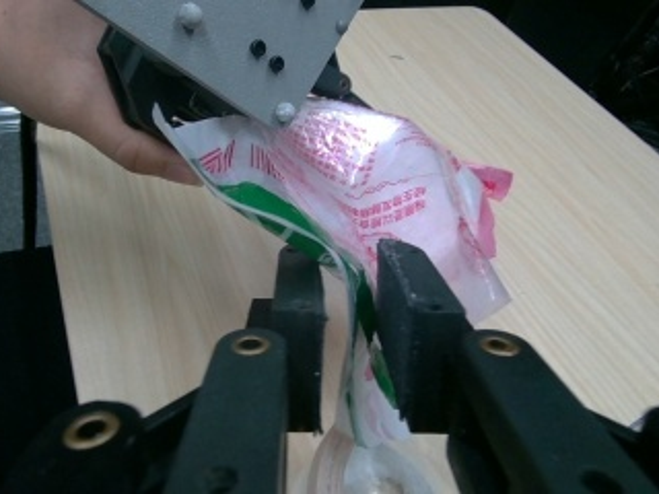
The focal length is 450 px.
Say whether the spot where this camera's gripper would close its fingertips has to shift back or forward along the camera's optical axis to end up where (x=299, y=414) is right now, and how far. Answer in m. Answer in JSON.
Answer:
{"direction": "back", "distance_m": 0.034}

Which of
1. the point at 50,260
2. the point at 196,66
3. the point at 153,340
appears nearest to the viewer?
the point at 196,66

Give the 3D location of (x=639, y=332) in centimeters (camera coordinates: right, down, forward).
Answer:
(23.3, 6.4, 34.6)

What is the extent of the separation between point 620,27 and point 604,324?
57.32 inches

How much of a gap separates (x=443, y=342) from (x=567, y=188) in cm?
42.0

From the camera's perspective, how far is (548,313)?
0.337 metres

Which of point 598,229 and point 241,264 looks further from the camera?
point 598,229

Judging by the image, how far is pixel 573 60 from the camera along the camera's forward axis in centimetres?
151.5

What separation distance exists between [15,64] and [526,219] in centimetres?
37.4

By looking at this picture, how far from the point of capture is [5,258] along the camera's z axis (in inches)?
14.43

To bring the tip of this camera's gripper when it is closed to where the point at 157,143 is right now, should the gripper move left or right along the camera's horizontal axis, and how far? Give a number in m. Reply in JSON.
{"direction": "left", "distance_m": 0.074}

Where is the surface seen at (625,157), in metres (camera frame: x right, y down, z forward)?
(0.316, -0.096, 0.491)

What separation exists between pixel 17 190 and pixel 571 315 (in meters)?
1.154

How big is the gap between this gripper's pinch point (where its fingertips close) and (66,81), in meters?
0.143

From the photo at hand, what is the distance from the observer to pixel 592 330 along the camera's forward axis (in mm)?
336

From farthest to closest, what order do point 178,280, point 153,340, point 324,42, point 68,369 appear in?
point 68,369, point 178,280, point 153,340, point 324,42

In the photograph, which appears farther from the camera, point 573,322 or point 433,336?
point 573,322

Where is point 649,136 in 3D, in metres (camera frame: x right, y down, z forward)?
(1.196, -0.413, 1.720)

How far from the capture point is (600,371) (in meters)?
0.316

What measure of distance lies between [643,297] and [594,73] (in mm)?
1422

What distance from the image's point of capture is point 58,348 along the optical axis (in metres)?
0.324

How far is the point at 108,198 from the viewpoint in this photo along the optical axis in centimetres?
31.6

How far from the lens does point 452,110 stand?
18.76 inches

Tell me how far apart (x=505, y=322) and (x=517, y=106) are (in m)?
0.294

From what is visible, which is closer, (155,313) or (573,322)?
(155,313)

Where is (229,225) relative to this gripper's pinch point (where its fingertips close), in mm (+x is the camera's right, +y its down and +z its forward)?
(-76, -22, 211)

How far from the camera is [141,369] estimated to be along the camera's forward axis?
0.250 m
